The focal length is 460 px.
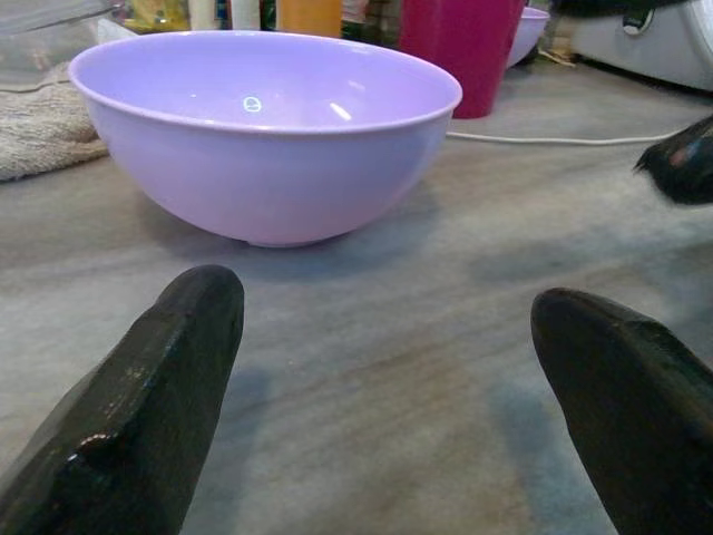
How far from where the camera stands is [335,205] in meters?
0.145

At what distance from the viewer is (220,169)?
12.5 cm

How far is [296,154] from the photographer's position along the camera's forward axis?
122mm

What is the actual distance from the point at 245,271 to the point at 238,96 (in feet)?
0.343

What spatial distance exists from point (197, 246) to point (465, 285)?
10.7 cm

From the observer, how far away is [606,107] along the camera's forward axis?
0.424 m

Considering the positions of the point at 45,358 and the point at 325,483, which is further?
the point at 45,358

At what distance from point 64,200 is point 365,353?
0.156 m

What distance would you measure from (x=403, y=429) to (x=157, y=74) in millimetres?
180

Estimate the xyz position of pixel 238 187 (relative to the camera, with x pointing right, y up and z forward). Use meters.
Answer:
(-0.035, 0.023, 0.131)

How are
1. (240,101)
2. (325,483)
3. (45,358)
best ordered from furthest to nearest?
(240,101) > (45,358) > (325,483)

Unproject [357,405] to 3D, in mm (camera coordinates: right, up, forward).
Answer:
(-1, -39, 125)

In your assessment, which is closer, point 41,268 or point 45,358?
point 45,358

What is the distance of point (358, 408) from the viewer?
4.87 inches

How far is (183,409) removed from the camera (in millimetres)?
69

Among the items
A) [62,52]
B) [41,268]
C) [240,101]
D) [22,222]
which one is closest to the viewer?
[41,268]

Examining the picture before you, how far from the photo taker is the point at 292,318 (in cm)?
15.0

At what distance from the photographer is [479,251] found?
19.6cm

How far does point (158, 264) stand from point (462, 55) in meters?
0.255

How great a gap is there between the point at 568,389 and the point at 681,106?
1.660ft

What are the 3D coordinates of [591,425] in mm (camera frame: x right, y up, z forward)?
(41, -28, 79)

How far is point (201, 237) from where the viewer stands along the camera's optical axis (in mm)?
184
